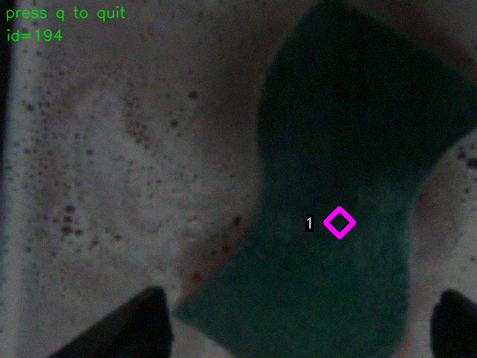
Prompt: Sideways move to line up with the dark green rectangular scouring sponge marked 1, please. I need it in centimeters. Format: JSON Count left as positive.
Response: {"left_cm": -1.2}

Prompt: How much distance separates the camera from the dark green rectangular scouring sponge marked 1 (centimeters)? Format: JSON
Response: {"result_cm": 13.7}

